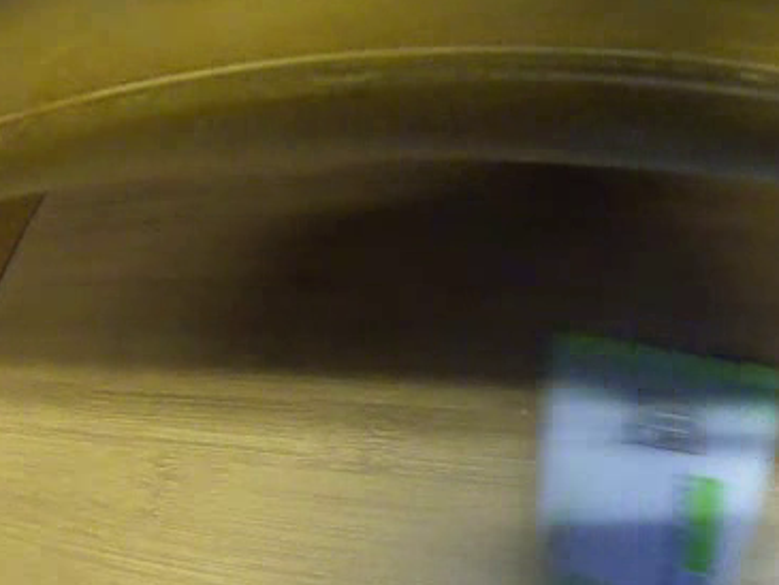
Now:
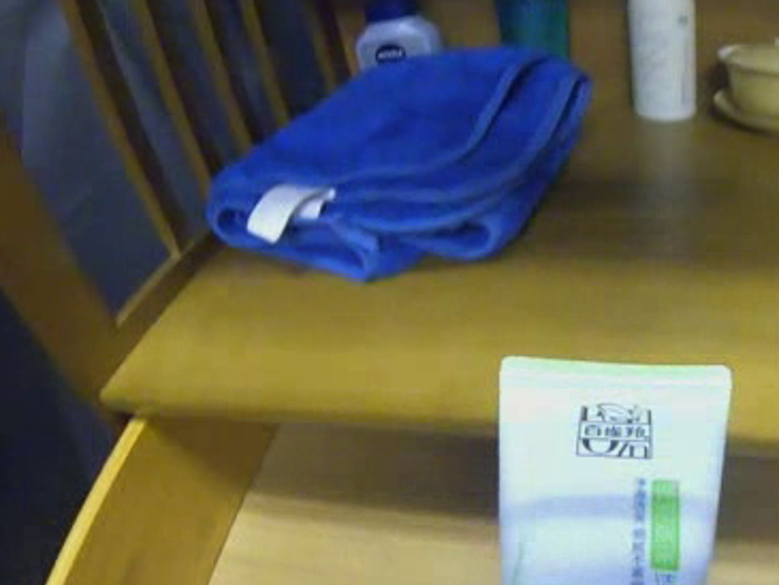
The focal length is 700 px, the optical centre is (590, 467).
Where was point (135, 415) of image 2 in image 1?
moved
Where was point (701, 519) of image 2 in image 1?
moved
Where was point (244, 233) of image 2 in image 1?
moved
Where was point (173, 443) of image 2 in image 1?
moved
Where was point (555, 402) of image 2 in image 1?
moved
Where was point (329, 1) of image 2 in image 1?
out of view
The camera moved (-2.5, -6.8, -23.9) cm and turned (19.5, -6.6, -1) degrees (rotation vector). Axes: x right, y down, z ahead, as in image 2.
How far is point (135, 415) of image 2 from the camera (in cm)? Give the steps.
Match in image 1: it moved, so can't triangulate
Estimated depth ≈ 29.1 cm
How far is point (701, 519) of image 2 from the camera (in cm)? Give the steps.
Match in image 1: it moved, so can't triangulate
Estimated depth ≈ 11.8 cm
